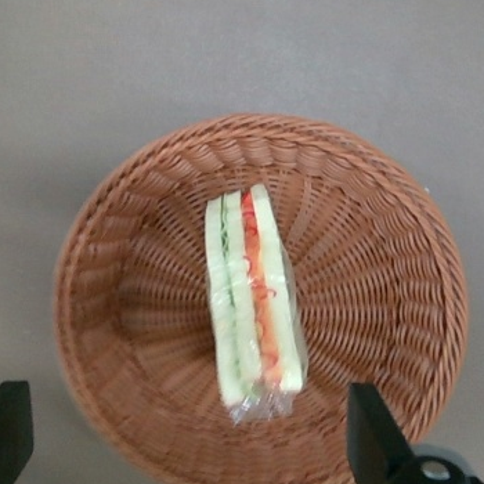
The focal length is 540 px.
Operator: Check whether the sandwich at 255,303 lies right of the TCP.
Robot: Yes.
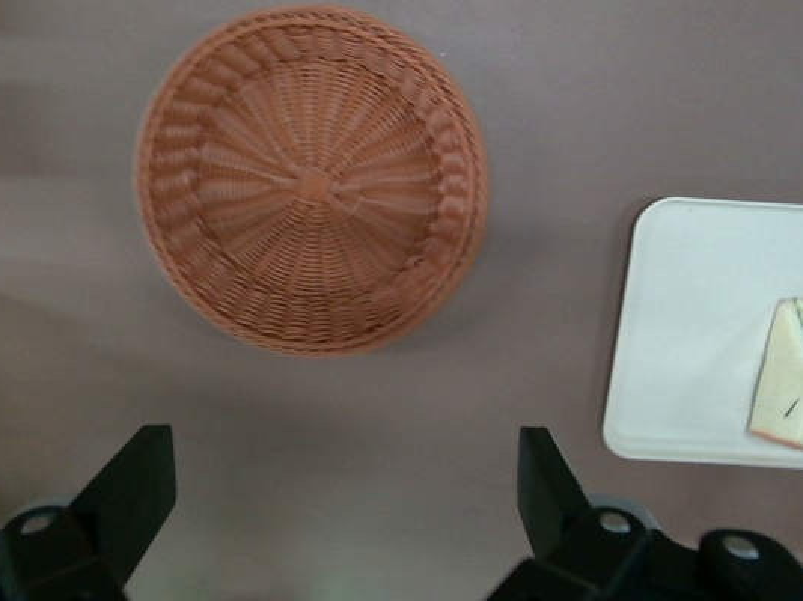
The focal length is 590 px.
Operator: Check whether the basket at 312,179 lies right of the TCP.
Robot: No.
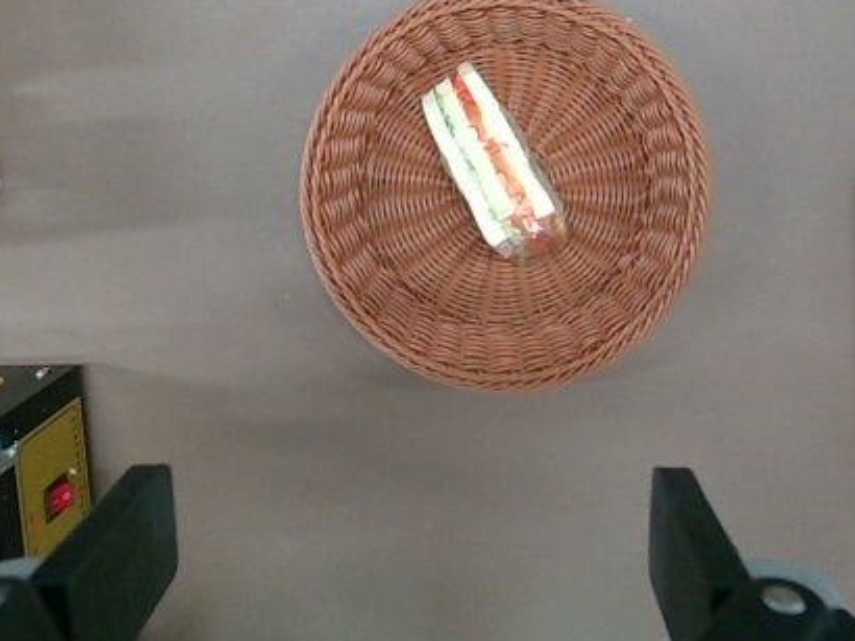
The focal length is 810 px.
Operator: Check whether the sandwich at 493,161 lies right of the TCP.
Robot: Yes.
